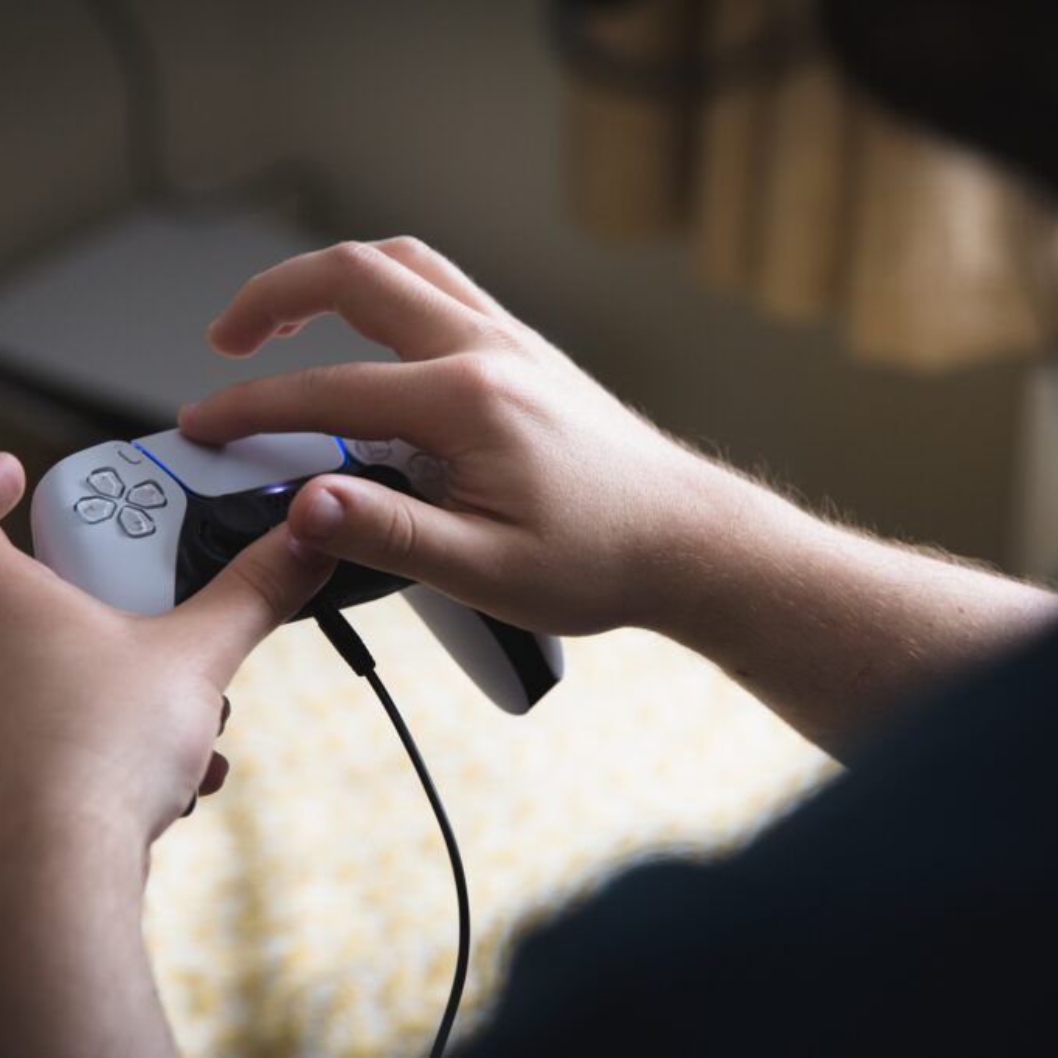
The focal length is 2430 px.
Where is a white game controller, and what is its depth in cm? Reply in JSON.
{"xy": [227, 508], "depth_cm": 65.8}
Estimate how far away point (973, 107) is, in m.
0.484
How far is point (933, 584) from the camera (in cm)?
69.1
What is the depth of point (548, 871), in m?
0.845
